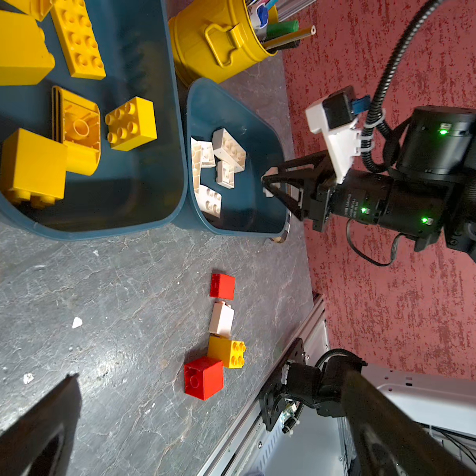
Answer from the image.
(1) Need the left-right offset of the yellow brick located at (131, 123) wrt the fingertips. A rough figure will do.
Solution: left: 7 cm
(2) Compute the distance along the gripper's forward axis from the finger tips to the yellow brick located at (131, 123). A rough figure will do.
Solution: roughly 20 cm
(3) Wrist camera view: which way, up or down, to aim the gripper at the yellow brick located at (131, 123)?
Solution: up
